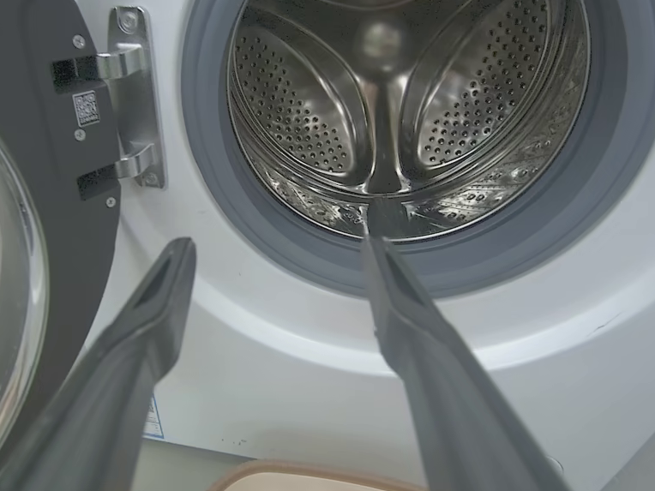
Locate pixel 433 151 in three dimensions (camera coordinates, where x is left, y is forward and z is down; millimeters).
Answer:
(-178, 731, -161)

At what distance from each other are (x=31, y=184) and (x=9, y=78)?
0.063m

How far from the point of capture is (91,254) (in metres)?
0.299

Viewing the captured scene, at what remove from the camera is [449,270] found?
385 mm

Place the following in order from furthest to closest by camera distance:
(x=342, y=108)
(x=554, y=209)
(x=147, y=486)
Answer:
(x=342, y=108), (x=147, y=486), (x=554, y=209)

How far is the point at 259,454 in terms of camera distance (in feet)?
1.799

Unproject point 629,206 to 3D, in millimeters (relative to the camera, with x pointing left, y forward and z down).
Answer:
(-228, 336, -30)

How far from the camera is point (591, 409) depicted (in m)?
0.439

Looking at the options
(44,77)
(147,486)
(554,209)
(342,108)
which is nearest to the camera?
(44,77)

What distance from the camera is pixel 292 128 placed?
72.2cm

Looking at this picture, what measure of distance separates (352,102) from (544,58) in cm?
29.4

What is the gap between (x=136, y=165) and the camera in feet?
1.049

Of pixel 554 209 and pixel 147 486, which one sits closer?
pixel 554 209

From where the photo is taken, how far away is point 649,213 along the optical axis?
0.337m

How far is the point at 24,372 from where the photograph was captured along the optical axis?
0.642 ft

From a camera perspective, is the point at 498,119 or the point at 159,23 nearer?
the point at 159,23

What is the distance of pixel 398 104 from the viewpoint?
27.23 inches

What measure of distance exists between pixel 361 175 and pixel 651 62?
50.7 centimetres

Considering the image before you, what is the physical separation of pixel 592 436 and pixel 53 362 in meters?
0.514

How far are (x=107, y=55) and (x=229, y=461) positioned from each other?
51.5 centimetres

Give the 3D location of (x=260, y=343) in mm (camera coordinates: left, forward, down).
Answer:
(69, 427, 98)

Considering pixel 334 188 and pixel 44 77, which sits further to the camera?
pixel 334 188

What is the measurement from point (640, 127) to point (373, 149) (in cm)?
46.6
